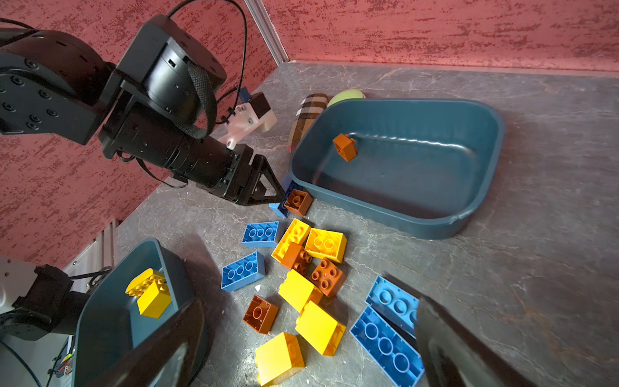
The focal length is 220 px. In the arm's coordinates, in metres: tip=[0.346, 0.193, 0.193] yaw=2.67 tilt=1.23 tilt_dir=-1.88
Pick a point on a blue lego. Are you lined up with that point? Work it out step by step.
Blue lego: pixel (392, 352)
Spot straight below the gripper: (373, 353)
Error right in the image: about 0.015 m
Error up in the image: about 0.000 m
Image right, in the arm's axes = (cos(yaw), sin(yaw)) = (cos(2.67), sin(2.67)) = (-0.891, 0.454)
Image up, in the arm's axes = (-sin(yaw), cos(yaw)) = (-0.454, -0.891)
Move = error right * image right + error up * image up = 0.015 * (-0.891, 0.454) + 0.000 * (-0.454, -0.891) = (-0.013, 0.007) m
Goal = tip + move = (0.346, 0.193) + (-0.013, 0.007) = (0.333, 0.200) m
Length of the move = sqrt((-0.013)^2 + 0.007^2) = 0.015 m
Lined up (within 0.02 m)? 0.015 < 0.02, so yes
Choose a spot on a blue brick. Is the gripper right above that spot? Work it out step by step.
Blue brick: pixel (263, 234)
Spot straight below the gripper: (373, 353)
Error right in the image: about -0.138 m
Error up in the image: about 0.148 m
Image right, in the arm's axes = (cos(yaw), sin(yaw)) = (cos(2.67), sin(2.67)) = (-0.891, 0.454)
Image up, in the arm's axes = (-sin(yaw), cos(yaw)) = (-0.454, -0.891)
Move = error right * image right + error up * image up = -0.138 * (-0.891, 0.454) + 0.148 * (-0.454, -0.891) = (0.056, -0.195) m
Goal = tip + move = (0.346, 0.193) + (0.056, -0.195) = (0.402, -0.002) m
Length of the move = sqrt(0.056^2 + (-0.195)^2) = 0.203 m
Lined up (within 0.02 m)? 0.203 >= 0.02, so no
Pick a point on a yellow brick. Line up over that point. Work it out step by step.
Yellow brick: pixel (319, 328)
Spot straight below the gripper: (373, 353)
Error right in the image: about -0.050 m
Error up in the image: about 0.021 m
Image right, in the arm's axes = (cos(yaw), sin(yaw)) = (cos(2.67), sin(2.67)) = (-0.891, 0.454)
Image up, in the arm's axes = (-sin(yaw), cos(yaw)) = (-0.454, -0.891)
Move = error right * image right + error up * image up = -0.050 * (-0.891, 0.454) + 0.021 * (-0.454, -0.891) = (0.035, -0.041) m
Goal = tip + move = (0.346, 0.193) + (0.035, -0.041) = (0.381, 0.152) m
Length of the move = sqrt(0.035^2 + (-0.041)^2) = 0.054 m
Already lined up (within 0.02 m)? 0.054 >= 0.02, so no
